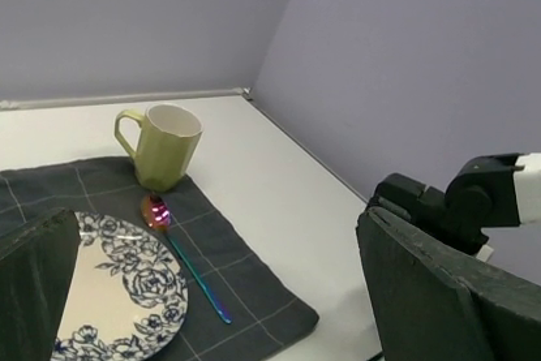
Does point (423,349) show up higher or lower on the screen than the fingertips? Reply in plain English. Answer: In the image, point (423,349) appears lower than the fingertips.
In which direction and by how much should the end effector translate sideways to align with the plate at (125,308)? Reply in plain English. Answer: From here, 116 mm to the left.
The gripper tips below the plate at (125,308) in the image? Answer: No.
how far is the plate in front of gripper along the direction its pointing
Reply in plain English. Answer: I'd say 142 mm.
